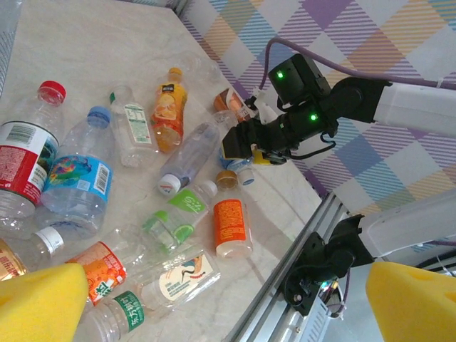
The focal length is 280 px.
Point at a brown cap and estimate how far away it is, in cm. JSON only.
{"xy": [226, 178], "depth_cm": 51.4}
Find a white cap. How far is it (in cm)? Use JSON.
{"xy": [169, 183], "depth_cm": 42.6}
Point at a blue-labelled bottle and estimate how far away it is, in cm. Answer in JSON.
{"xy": [75, 195], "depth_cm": 30.8}
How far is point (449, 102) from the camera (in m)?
0.336
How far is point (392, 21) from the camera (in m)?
0.612
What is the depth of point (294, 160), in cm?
85.1
